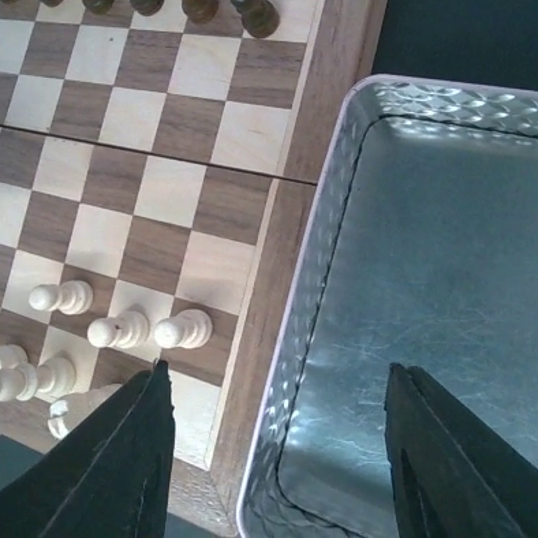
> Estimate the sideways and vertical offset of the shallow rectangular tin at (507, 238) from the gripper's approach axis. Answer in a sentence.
Move 9 cm right and 3 cm down.
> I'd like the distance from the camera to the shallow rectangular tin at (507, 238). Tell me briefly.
About 21 cm from the camera.
